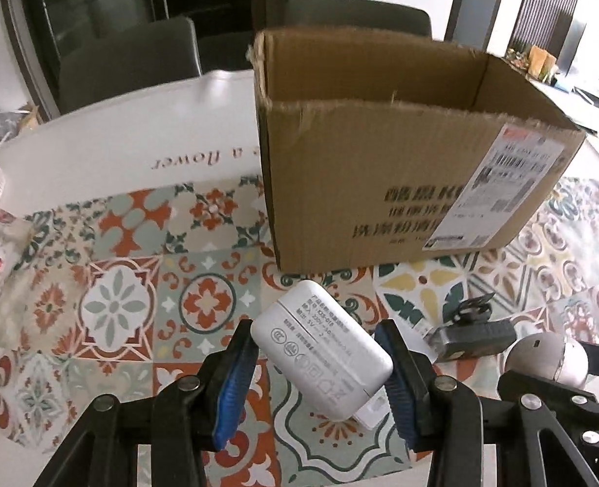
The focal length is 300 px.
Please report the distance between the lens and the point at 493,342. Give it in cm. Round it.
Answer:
about 18 centimeters
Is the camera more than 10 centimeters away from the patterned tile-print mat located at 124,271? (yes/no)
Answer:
yes
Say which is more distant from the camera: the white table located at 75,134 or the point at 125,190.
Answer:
the white table located at 75,134
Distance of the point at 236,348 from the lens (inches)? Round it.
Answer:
about 4 inches
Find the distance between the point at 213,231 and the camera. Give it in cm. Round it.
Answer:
about 28 centimeters
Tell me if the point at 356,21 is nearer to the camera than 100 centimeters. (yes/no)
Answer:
yes
